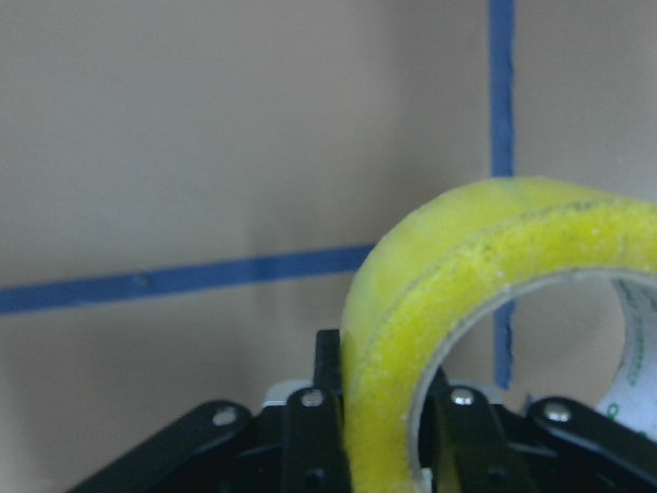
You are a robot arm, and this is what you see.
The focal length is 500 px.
further back: point (401, 42) or point (361, 399) = point (401, 42)
Distance (point (468, 112), point (361, 399)) (metres) = 0.11
range point (439, 194) to point (401, 42) (metres) = 0.05
depth at point (439, 194) (metres) = 0.18
range to point (142, 391) (metres) = 0.17
point (324, 365) ↔ point (563, 62) distance (metres) = 0.13
sensor-to-point (324, 365) distance (metres) = 0.13
point (468, 112) distance from viewpoint (metres) = 0.17
